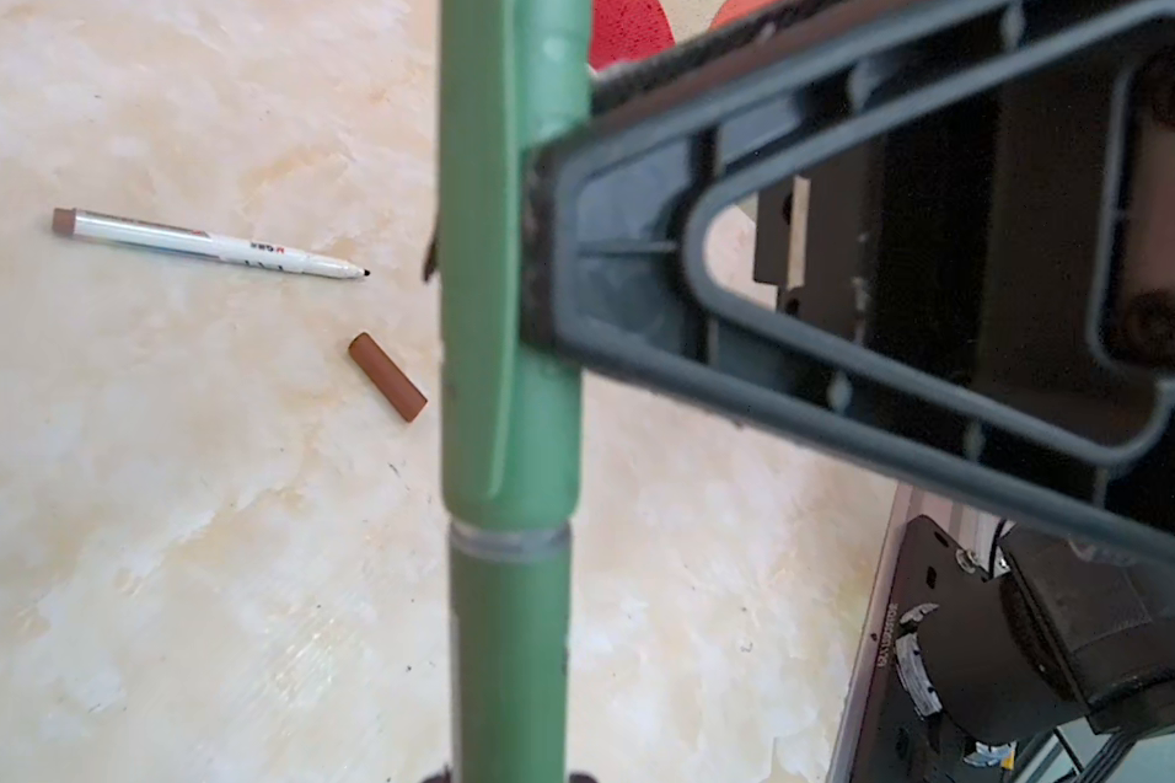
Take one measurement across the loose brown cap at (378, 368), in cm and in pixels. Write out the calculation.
True span ≈ 4.2 cm
Edges: (352, 339), (419, 414)
Apparent span = √((419 - 352)² + (414 - 339)²) = 101 px
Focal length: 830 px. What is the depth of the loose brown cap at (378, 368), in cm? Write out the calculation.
Depth = focal length × true span / apparent span = 830 × 4.2 / 101 = 34.5 cm
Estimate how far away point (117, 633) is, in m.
0.257
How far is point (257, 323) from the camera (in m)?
0.349
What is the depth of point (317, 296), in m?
0.373
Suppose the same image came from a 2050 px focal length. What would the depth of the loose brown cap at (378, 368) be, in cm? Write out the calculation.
Depth = focal length × true span / apparent span = 2050 × 4.2 / 101 = 85.2 cm
